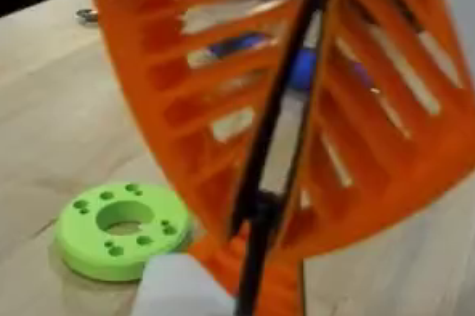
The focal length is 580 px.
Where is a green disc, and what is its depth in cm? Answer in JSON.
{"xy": [122, 223], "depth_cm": 42.0}
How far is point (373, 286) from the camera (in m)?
0.398
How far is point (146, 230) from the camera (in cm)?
39.2
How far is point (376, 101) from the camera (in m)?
0.127
